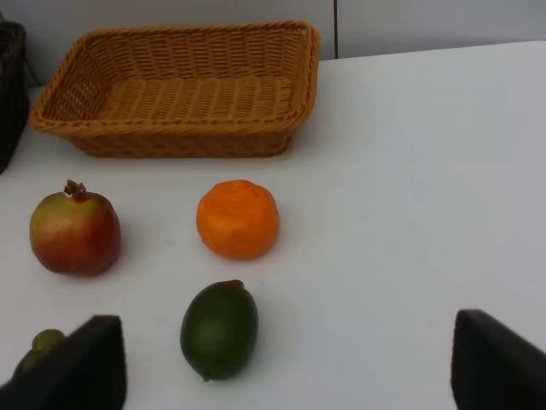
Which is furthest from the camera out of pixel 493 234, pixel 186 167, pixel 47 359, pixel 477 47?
pixel 477 47

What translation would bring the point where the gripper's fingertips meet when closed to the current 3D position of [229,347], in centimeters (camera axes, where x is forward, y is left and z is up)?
(24.2, 3.4, -6.7)

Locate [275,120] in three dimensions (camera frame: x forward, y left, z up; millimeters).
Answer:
(499, -4, 85)

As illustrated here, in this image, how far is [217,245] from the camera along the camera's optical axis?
0.44 m

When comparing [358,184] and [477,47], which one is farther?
[477,47]

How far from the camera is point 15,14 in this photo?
0.69 metres

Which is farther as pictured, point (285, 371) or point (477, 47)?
point (477, 47)

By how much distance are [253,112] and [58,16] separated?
1.009 ft

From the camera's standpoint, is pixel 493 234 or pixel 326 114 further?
pixel 326 114

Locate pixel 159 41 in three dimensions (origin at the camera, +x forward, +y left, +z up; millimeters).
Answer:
(642, 139, 207)

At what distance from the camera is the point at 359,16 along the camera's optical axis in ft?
2.19

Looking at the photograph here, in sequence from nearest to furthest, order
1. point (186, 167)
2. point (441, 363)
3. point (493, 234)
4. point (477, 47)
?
point (441, 363) → point (493, 234) → point (186, 167) → point (477, 47)

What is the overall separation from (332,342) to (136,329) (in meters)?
0.16

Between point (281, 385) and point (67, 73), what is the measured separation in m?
0.43

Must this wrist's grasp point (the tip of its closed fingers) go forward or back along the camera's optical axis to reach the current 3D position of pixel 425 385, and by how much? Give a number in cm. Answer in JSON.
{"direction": "forward", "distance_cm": 25.4}

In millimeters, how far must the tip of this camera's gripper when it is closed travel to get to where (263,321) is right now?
309

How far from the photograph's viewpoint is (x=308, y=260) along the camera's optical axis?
45.9 centimetres

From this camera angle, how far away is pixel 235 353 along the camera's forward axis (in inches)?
14.32

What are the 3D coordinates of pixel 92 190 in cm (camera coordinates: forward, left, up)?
(55.2, 19.1, 2.0)

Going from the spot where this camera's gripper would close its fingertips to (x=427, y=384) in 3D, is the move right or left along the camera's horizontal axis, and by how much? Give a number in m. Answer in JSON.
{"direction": "right", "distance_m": 0.108}

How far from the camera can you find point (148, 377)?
0.40m

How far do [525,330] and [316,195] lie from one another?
216 millimetres

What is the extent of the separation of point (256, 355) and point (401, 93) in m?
0.36

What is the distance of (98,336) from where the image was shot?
104 mm

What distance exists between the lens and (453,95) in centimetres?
59.3

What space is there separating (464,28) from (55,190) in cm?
53.6

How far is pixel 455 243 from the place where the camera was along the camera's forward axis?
454mm
